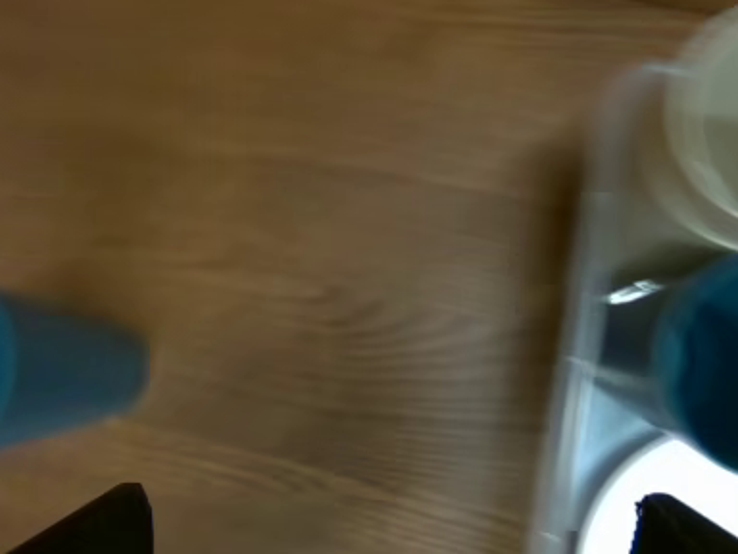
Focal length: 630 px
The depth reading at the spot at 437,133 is 45.0 cm.
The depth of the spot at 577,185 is 43.4 cm.
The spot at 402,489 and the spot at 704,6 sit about 39.8 cm from each other.
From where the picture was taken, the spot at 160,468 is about 43.0 cm away.
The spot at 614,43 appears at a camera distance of 44.8 cm.
